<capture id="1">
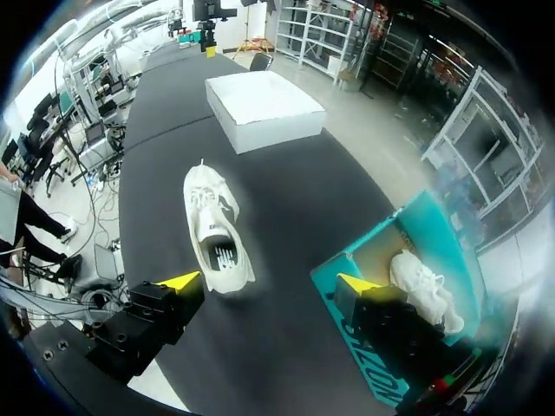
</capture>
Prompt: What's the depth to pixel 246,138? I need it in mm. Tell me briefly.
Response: Pixel 246,138 sits about 449 mm away.

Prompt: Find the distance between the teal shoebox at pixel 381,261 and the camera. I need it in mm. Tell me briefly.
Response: Around 363 mm.

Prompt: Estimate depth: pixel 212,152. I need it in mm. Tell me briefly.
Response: The camera is 482 mm from pixel 212,152.

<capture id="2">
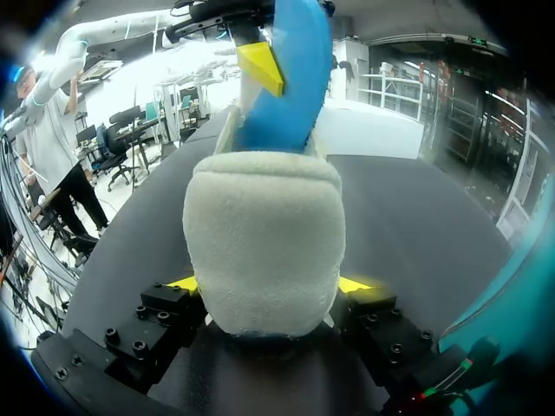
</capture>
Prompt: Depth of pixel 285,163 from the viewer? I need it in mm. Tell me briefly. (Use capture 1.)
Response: Estimated at 482 mm.

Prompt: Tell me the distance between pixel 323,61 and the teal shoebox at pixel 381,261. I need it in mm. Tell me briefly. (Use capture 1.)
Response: Looks like 4264 mm.

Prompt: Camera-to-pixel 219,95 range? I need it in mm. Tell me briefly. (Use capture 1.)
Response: Roughly 633 mm.

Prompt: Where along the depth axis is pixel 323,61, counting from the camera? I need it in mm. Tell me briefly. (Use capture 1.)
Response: Pixel 323,61 sits about 2872 mm away.

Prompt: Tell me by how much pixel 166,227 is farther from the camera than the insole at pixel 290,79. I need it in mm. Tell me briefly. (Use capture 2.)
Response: My estimate is 118 mm.

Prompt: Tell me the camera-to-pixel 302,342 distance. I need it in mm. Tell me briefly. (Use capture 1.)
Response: About 280 mm from the camera.

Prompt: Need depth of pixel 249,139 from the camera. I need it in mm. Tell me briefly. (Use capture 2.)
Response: Roughly 113 mm from the viewpoint.

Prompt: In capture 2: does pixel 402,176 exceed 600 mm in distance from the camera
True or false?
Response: false

